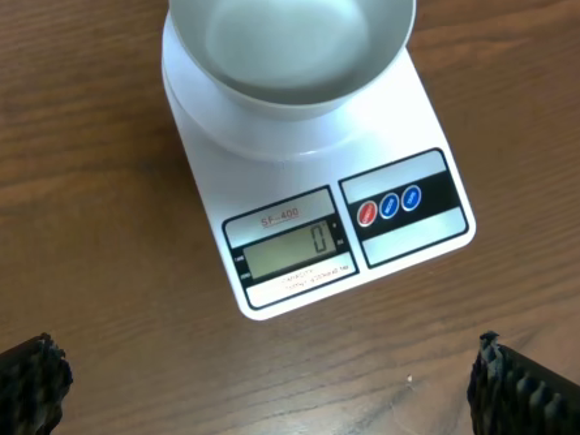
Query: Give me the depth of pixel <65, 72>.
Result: 275 millimeters
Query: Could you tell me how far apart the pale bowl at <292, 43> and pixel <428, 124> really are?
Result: 95 millimeters
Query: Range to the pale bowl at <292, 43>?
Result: 246 millimeters
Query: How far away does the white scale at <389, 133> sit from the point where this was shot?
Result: 259 millimeters
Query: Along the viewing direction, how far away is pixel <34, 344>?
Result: 83 millimeters
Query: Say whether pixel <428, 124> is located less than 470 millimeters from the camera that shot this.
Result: yep
